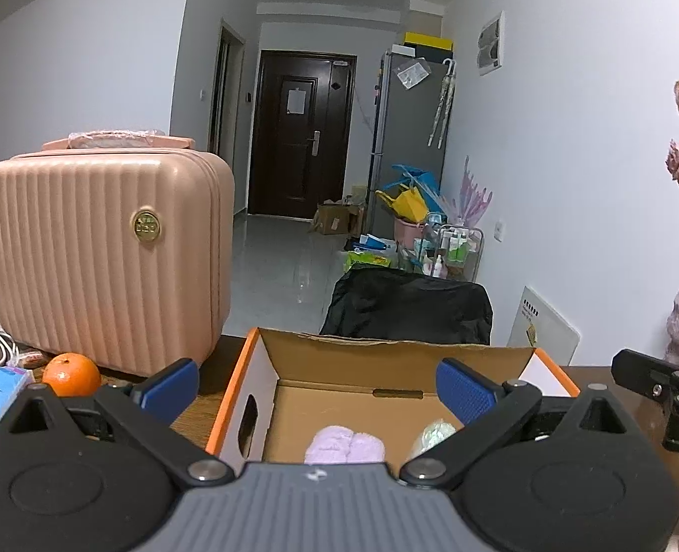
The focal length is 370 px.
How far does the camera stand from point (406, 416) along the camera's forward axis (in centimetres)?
37.0

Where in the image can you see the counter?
[206, 400]

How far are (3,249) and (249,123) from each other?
171.35 inches

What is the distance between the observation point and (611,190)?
0.855m

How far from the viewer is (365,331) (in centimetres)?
114.8

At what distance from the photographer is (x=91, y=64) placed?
198.1cm

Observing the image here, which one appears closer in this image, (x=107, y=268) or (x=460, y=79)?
(x=107, y=268)

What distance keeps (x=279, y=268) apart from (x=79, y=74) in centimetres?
228.8

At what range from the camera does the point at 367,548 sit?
0.042 metres

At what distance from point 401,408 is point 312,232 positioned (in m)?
3.813

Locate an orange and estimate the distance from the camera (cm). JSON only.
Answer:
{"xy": [71, 375], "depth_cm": 27.0}

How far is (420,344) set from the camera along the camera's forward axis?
0.381 metres

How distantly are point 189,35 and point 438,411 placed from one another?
2824 mm

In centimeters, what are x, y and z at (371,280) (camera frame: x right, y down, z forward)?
(9.9, 1.5, 115.6)

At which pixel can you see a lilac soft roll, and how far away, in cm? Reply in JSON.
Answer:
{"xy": [345, 445], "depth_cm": 25.7}

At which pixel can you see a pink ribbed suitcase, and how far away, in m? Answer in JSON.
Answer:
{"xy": [106, 255], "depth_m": 0.293}

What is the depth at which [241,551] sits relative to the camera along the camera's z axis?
4.0cm

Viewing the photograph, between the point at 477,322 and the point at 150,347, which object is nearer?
the point at 150,347

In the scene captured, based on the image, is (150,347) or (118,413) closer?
(118,413)

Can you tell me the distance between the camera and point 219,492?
5.2 centimetres

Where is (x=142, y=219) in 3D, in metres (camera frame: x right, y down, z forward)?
(-0.166, -0.047, 0.283)

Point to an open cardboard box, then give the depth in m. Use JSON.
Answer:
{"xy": [350, 360], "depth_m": 0.386}
